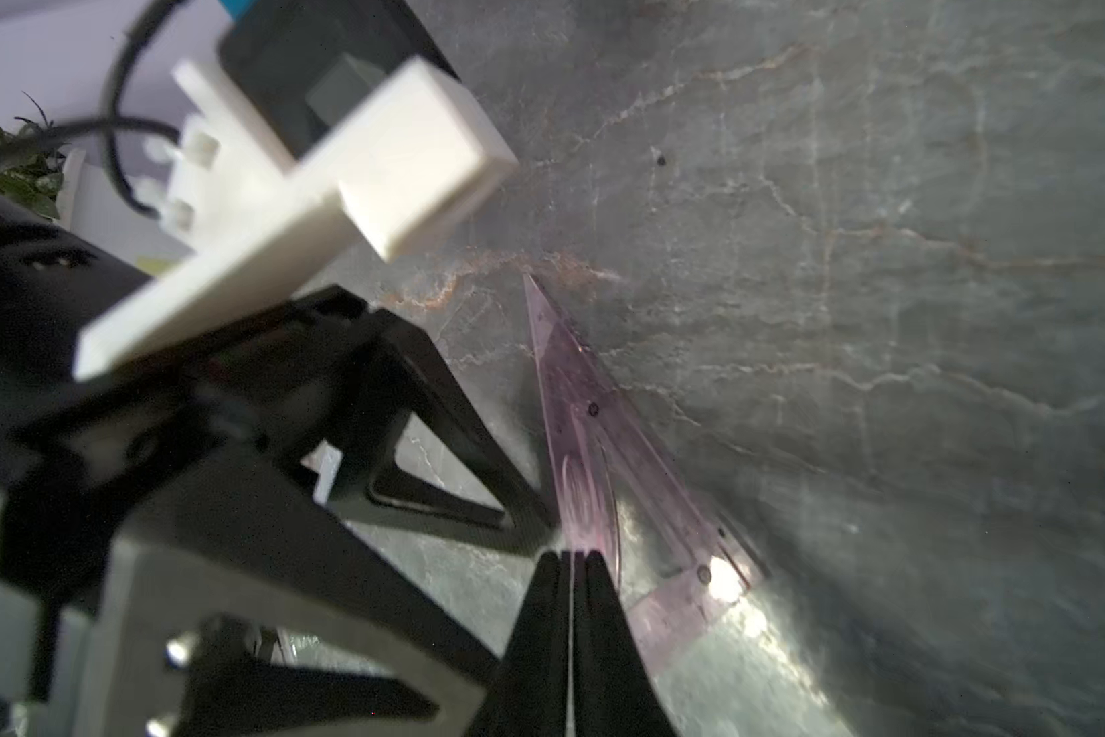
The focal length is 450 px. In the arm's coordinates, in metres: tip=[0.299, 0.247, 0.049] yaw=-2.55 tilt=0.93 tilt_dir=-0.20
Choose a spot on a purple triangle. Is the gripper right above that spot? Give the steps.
Purple triangle: pixel (587, 434)
Where the gripper would land: (667, 539)
Error right in the image ≈ -0.028 m
Error up in the image ≈ 0.024 m
Image right, in the arm's axes = (cos(yaw), sin(yaw)) = (cos(-2.55), sin(-2.55)) = (-0.830, -0.558)
Image up, in the arm's axes = (-sin(yaw), cos(yaw)) = (0.558, -0.830)
Move = error right × image right + error up × image up = -0.028 × (-0.830, -0.558) + 0.024 × (0.558, -0.830) = (0.037, -0.004) m
Target = tip + move = (0.299, 0.247) + (0.037, -0.004) = (0.336, 0.243) m
Distance to move = √(0.037² + (-0.004)²) = 0.037 m
Lined up (within 0.02 m)? 0.037 ≥ 0.02, so no
